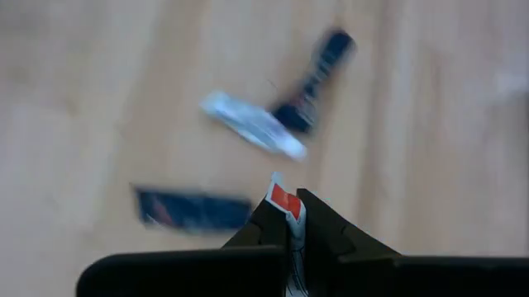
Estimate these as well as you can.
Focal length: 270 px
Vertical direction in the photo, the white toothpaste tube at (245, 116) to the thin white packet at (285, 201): down.
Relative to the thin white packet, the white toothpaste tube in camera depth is farther.
